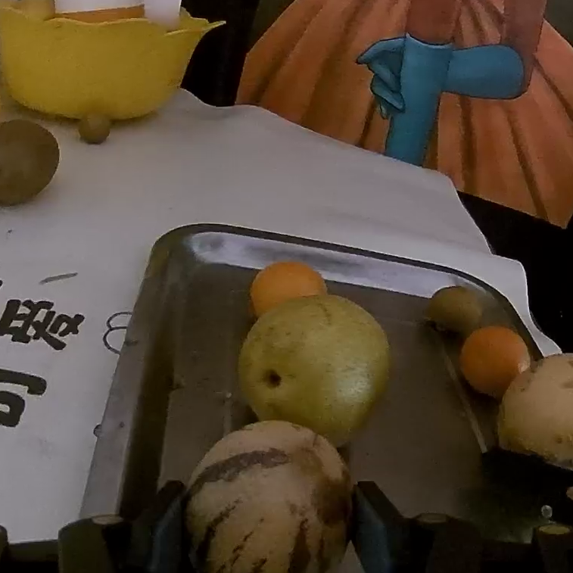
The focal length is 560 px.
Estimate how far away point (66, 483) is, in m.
0.17
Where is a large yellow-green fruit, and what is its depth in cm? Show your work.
Pixel: (314, 369)
Edges: (244, 338), (385, 388)
Size in pixels = sqrt((385 - 244)**2 + (388 - 338)**2) = 150 px
Actual size ~ 5.2 cm
Distance = focal length * actual size / size in pixels = 560 * 5.2 / 150 = 19.4 cm
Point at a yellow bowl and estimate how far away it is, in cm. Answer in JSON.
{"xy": [98, 63], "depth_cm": 38.1}
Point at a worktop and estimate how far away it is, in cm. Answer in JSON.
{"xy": [189, 176], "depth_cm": 39.1}
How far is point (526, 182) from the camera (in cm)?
81.8
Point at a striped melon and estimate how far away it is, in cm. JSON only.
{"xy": [269, 513], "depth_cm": 13.3}
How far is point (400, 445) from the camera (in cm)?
22.2
